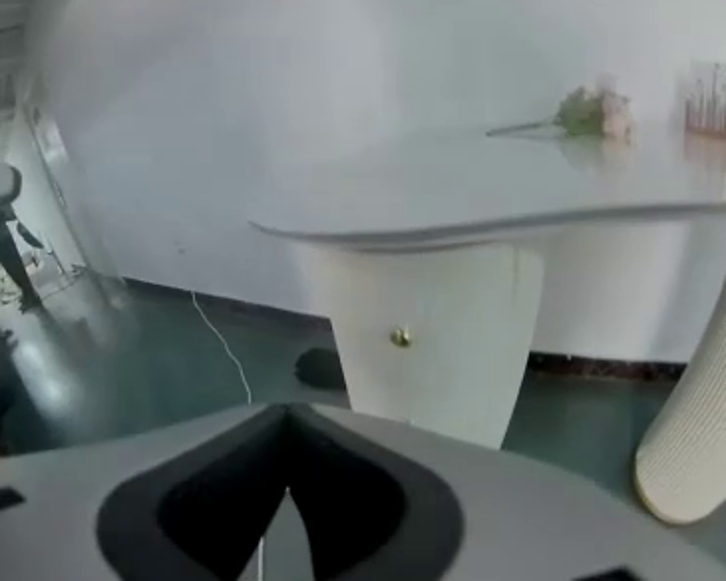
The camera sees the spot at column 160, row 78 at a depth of 0.906 m.
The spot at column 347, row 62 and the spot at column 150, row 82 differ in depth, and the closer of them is the spot at column 347, row 62.
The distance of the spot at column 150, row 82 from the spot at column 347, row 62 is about 0.999 m.
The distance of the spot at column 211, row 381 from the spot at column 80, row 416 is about 0.723 m.
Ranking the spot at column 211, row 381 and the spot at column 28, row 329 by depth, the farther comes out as the spot at column 28, row 329.
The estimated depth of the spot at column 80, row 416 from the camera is 0.989 m.
